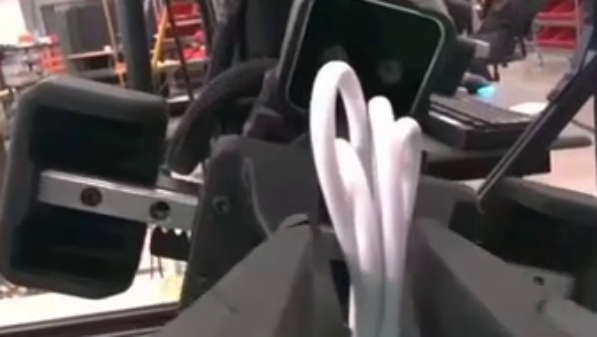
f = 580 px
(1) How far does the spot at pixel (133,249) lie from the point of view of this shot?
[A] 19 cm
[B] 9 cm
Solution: [A]
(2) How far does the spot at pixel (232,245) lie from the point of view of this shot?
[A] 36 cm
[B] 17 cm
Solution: [B]
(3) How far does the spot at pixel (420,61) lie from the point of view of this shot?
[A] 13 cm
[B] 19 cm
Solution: [B]
